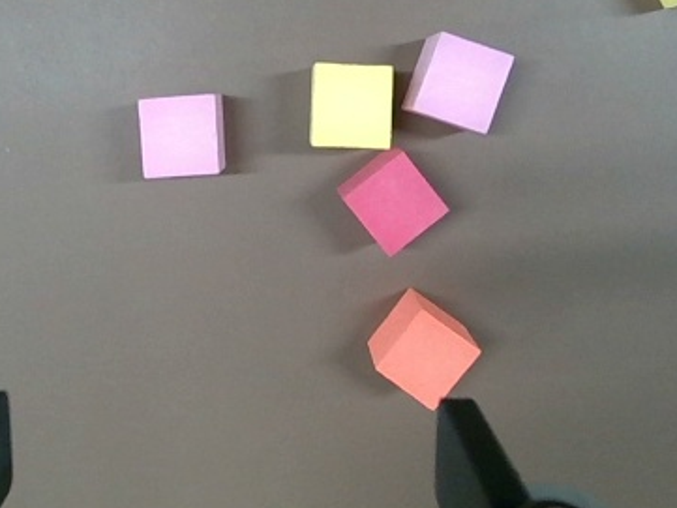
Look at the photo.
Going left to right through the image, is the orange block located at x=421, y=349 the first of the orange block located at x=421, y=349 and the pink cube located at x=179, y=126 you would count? No
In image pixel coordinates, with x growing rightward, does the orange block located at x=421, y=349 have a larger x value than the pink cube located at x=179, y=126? Yes
